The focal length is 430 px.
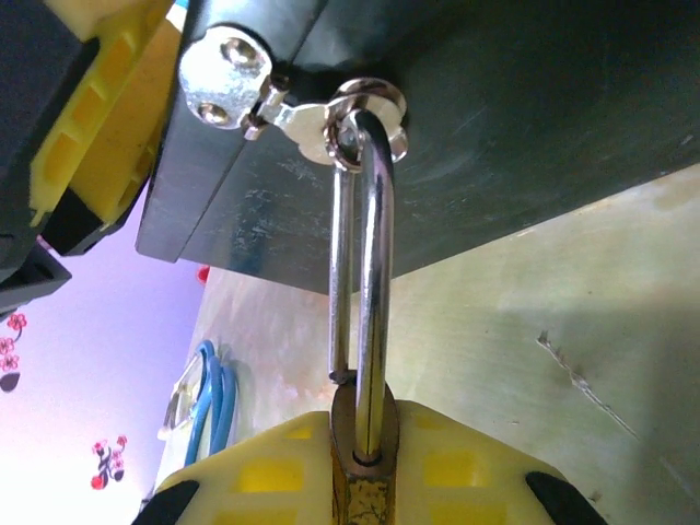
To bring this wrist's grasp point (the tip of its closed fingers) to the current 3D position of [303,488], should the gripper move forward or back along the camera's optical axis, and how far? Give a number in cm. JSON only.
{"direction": "back", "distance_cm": 3.1}

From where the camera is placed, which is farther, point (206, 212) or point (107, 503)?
point (107, 503)

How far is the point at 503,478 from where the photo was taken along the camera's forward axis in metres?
0.063

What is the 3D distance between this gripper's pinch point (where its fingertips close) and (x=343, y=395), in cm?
1.3

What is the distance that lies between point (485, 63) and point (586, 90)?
1.7 cm

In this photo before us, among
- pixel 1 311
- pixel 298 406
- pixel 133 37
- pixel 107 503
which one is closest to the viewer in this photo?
pixel 133 37

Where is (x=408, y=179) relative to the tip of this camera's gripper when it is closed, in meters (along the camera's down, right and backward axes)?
(-0.055, 0.011, -0.003)

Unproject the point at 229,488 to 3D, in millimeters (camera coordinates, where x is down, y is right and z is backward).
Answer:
(34, -19, -64)

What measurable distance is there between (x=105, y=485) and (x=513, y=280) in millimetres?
651

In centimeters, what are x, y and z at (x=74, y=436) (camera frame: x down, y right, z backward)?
(22.7, -36.4, -55.1)

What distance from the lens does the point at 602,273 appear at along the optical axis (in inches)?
3.39

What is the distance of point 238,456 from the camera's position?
0.234 feet

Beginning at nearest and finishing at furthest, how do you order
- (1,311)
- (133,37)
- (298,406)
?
(133,37)
(1,311)
(298,406)

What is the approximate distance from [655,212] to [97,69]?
10.8 centimetres

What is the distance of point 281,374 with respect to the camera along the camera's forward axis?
23.3cm

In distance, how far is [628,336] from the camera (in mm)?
78

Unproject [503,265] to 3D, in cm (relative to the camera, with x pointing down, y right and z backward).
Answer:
(0.1, 3.9, -11.0)

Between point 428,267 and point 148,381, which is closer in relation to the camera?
point 428,267

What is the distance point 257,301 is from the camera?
31.6 cm

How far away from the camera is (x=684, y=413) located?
2.66 inches

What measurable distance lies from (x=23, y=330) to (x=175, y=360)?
0.189 metres

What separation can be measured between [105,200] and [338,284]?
8.8 cm

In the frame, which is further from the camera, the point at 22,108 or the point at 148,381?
the point at 148,381

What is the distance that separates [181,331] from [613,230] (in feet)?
2.057

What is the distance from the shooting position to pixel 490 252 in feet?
0.381

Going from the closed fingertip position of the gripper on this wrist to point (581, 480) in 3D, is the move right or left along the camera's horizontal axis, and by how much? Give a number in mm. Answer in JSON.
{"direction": "right", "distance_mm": 41}

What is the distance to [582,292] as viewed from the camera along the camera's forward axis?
0.089 metres
